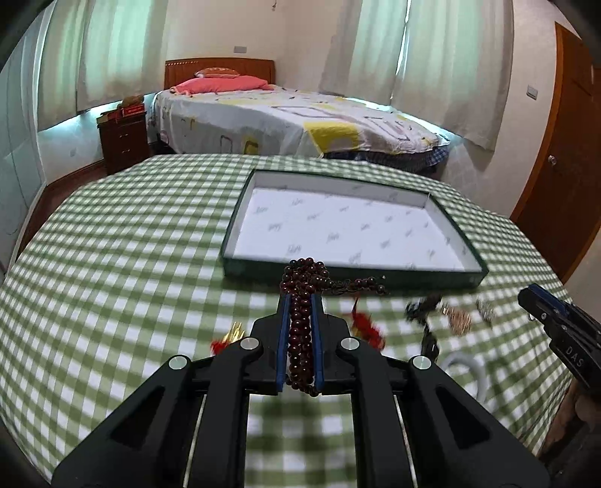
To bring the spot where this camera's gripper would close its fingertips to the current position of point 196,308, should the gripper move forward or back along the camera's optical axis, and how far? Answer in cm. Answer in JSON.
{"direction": "forward", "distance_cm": 6.5}

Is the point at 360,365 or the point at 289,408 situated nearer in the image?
the point at 360,365

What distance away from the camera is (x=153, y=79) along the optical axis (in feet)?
4.723

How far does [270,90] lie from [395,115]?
49.37 inches

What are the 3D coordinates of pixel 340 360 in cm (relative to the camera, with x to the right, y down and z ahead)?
(1.3, 3.9, 6.8)

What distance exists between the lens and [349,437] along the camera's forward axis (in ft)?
0.401

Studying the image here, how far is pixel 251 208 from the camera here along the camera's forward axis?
331 mm

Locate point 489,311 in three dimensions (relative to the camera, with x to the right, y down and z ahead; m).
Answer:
(0.243, 0.089, 0.215)

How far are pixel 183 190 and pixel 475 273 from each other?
464mm

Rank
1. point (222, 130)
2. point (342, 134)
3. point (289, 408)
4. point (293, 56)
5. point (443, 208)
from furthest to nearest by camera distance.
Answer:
point (293, 56) → point (222, 130) → point (342, 134) → point (443, 208) → point (289, 408)

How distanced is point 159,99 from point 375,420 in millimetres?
2313

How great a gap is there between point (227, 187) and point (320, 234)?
7.50 inches

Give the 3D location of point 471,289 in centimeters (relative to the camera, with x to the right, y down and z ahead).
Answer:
(23.8, 6.6, 25.4)

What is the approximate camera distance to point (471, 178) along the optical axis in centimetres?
136.0

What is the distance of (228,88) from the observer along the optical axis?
1647 mm

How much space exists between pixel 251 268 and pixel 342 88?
2155 millimetres

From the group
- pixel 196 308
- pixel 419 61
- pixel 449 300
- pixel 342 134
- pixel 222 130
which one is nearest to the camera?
pixel 196 308

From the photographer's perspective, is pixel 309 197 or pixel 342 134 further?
pixel 342 134

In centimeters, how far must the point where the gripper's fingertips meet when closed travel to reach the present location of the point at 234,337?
8.4

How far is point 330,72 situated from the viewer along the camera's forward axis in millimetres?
1775

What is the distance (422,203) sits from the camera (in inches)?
15.85

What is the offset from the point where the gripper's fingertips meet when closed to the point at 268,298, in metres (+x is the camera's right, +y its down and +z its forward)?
(-0.031, 0.020, 0.086)

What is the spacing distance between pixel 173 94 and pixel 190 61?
0.569m

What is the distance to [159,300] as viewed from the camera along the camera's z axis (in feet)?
0.631

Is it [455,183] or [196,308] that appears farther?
[455,183]

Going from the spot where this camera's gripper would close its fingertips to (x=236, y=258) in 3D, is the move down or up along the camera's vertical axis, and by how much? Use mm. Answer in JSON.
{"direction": "up", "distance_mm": 20}

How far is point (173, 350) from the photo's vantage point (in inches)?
6.23
